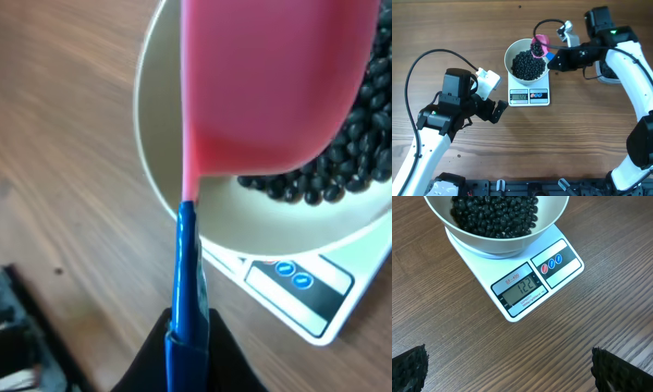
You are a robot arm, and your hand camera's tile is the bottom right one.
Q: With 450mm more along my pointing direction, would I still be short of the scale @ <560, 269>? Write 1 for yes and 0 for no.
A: 0
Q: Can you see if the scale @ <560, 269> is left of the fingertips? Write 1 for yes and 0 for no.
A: 0
